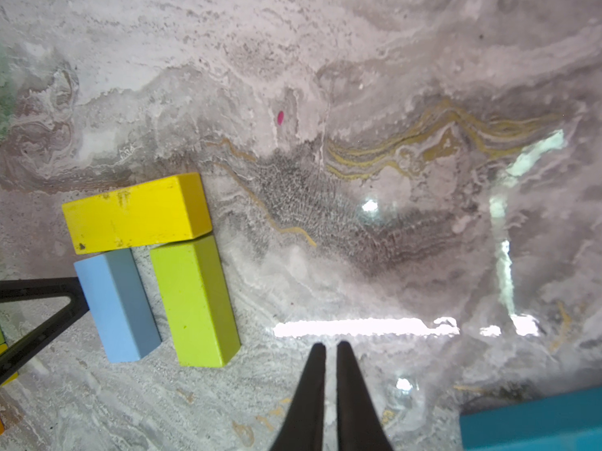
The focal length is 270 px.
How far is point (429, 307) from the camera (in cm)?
11.3
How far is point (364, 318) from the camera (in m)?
0.123
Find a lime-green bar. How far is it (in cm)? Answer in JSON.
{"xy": [186, 263], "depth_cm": 13.0}
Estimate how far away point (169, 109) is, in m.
0.136
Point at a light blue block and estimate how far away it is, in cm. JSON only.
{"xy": [107, 273], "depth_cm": 14.9}
